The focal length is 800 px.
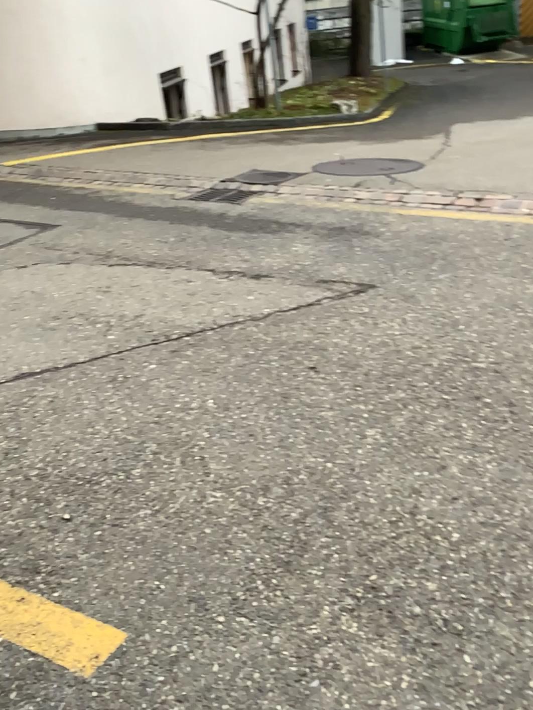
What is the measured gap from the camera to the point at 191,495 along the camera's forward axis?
8.42 feet

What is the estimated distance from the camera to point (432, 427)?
2.83m

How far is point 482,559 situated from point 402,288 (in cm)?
209

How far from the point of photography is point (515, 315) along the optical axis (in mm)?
3673

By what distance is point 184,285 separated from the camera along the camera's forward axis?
4343 mm

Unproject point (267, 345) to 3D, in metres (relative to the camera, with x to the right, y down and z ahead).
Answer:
(0.00, -0.05, 3.56)

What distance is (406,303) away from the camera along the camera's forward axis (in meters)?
3.89

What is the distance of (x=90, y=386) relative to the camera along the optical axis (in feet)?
10.9

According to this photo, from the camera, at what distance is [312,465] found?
8.74ft

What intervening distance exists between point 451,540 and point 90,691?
3.38ft

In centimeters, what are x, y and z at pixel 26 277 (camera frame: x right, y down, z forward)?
(-137, -45, 458)

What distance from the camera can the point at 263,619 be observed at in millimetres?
2058

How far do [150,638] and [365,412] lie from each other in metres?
1.23

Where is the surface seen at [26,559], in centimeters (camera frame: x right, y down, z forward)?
(-69, 58, 235)

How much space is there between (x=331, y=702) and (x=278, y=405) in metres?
1.36

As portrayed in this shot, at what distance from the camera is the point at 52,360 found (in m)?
3.57

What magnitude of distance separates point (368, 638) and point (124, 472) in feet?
3.53
